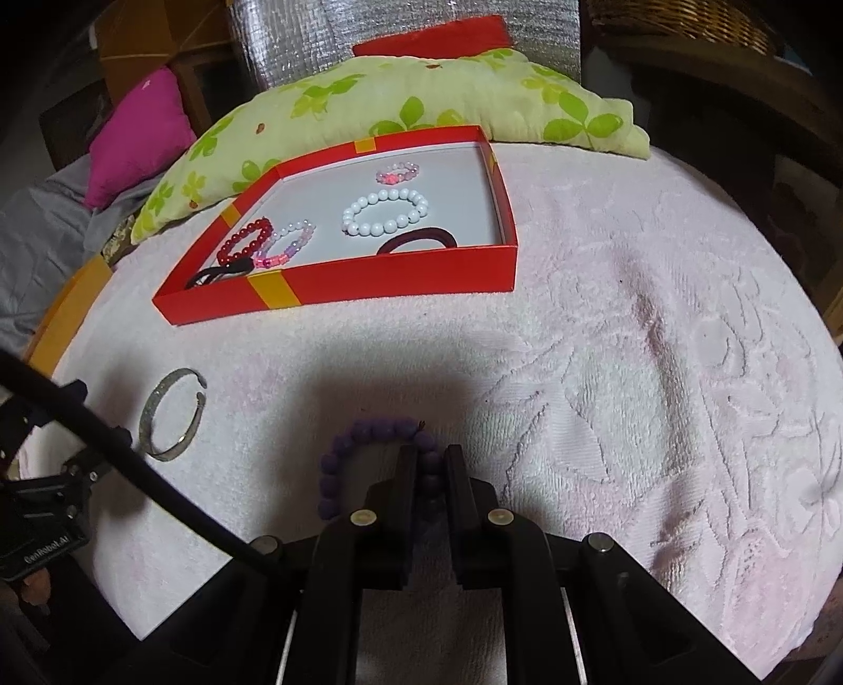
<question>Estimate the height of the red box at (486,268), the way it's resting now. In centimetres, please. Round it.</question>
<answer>As it sits, the red box at (486,268) is 3 cm tall.</answer>
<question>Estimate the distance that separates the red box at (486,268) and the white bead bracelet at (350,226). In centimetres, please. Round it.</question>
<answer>The vector from the red box at (486,268) to the white bead bracelet at (350,226) has a length of 11 cm.</answer>
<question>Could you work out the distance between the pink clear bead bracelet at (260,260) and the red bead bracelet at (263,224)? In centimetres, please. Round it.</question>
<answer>The estimated distance from the red bead bracelet at (263,224) to the pink clear bead bracelet at (260,260) is 7 cm.</answer>
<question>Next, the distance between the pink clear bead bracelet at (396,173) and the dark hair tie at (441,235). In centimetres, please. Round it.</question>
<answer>The vector from the pink clear bead bracelet at (396,173) to the dark hair tie at (441,235) has a length of 13 cm.</answer>
